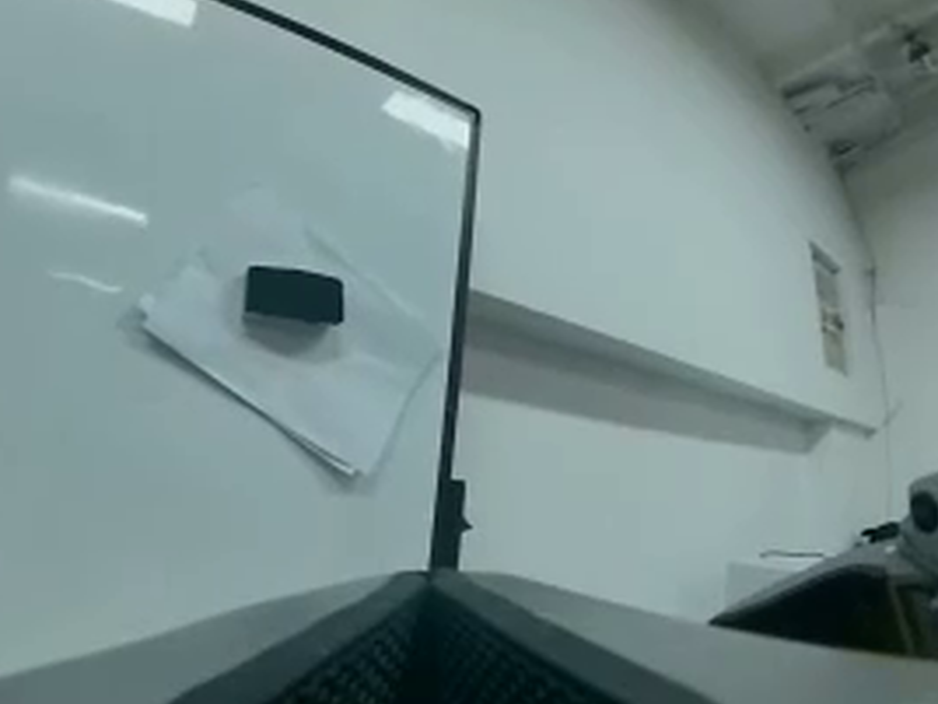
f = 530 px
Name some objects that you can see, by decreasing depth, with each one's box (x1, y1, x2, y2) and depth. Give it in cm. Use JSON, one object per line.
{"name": "fluorescent ceiling light", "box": [385, 91, 469, 151], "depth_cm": 79.8}
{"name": "white paper sheet", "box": [140, 189, 441, 476], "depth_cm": 62.0}
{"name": "black whiteboard eraser", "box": [245, 266, 343, 326], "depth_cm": 57.0}
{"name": "fluorescent ceiling light", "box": [7, 175, 150, 224], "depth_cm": 46.9}

